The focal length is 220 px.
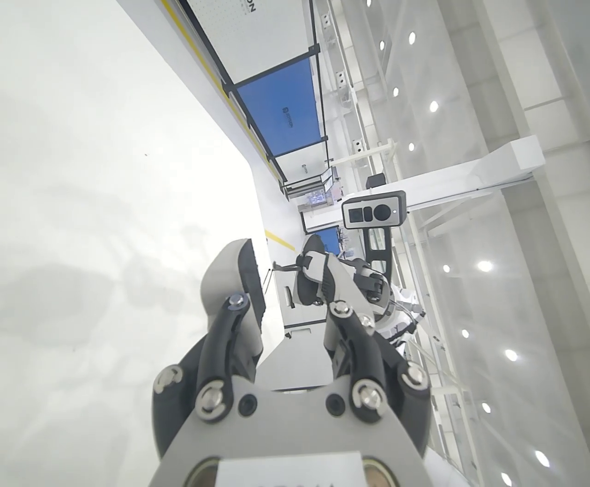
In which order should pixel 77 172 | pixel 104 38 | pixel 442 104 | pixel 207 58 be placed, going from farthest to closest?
pixel 442 104 > pixel 207 58 > pixel 104 38 > pixel 77 172

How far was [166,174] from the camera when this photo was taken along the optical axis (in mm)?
304

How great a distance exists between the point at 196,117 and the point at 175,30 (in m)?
1.773

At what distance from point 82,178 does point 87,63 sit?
0.434ft

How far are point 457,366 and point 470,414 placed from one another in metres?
0.879

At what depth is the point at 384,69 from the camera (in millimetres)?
3977

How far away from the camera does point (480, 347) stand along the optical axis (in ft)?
10.559

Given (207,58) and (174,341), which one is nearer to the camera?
(174,341)

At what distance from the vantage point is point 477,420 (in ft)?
11.429

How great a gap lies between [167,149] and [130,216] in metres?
0.141

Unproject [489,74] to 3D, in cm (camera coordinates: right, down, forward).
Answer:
(227.8, -206.0, 222.3)

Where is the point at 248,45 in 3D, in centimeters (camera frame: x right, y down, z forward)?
(-32.0, -170.3, 166.2)

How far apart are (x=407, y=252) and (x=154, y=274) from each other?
460.9 cm

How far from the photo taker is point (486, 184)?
2.136m

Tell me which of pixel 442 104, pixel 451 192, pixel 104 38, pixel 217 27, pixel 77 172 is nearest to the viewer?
pixel 77 172

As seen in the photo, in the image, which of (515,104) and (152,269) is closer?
(152,269)

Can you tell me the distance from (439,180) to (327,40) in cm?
361.8

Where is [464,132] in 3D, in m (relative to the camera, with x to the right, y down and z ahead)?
(2.301, -1.611, 2.663)

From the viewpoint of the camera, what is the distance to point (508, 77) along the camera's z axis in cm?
199.6

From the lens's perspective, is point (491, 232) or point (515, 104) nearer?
point (515, 104)

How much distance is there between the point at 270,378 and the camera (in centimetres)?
121.1

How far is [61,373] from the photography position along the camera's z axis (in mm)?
147

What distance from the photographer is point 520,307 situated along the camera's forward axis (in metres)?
2.499
